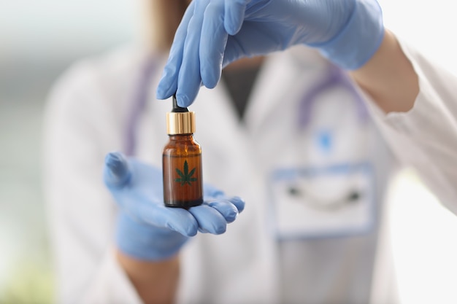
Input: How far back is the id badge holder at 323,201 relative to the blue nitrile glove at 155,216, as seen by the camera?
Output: 0.229 metres.
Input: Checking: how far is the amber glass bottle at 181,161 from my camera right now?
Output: 0.481 metres.
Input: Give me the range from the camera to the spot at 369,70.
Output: 0.513 metres.
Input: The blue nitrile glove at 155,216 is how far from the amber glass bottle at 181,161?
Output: 0.043 metres.
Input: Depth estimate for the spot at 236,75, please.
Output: 0.814 metres.
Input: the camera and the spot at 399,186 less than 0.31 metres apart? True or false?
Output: False.
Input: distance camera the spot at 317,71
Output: 0.777 metres.
